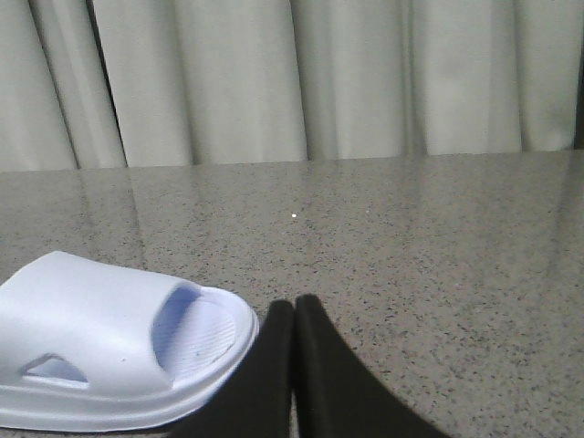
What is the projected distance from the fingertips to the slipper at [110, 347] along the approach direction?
7.4 centimeters
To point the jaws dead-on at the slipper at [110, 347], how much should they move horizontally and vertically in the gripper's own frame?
Left by 8.4 centimeters; down by 6.1 centimeters
